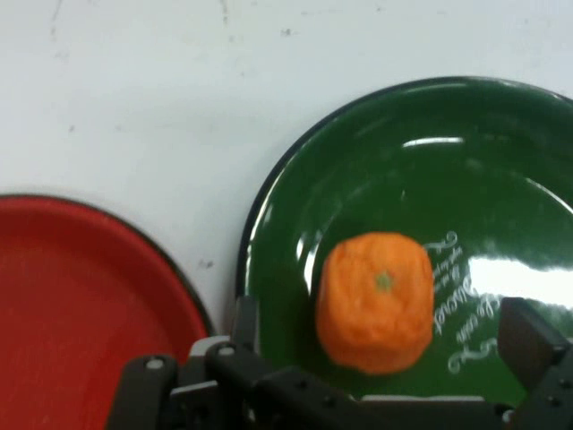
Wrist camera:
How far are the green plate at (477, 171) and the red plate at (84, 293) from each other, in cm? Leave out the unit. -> 21.9
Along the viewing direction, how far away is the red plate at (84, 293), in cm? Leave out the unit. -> 28.5
